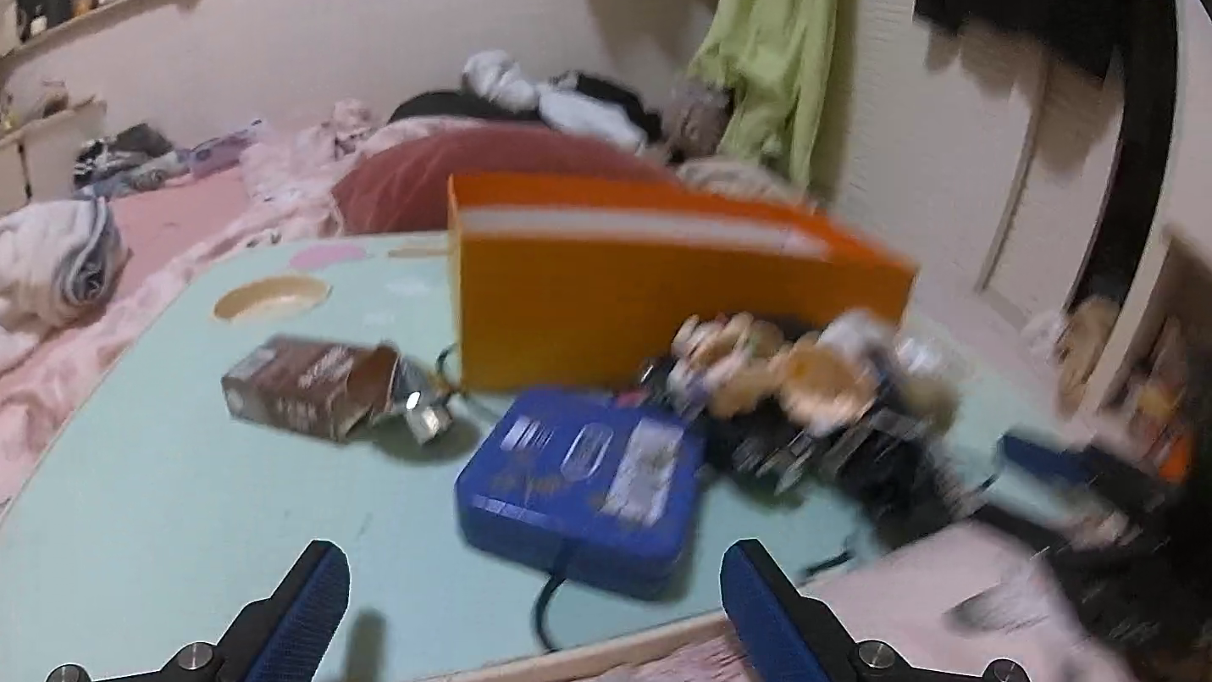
Prompt: teleop here, will the blue box at (586, 477) fit between the pads at 3.6 inches open?
Response: Yes.

Prompt: If I'm looking through this camera, how far away is the blue box at (586, 477)? Use a full sentence.
Response: The scene depth at the blue box at (586, 477) is 5.7 inches.

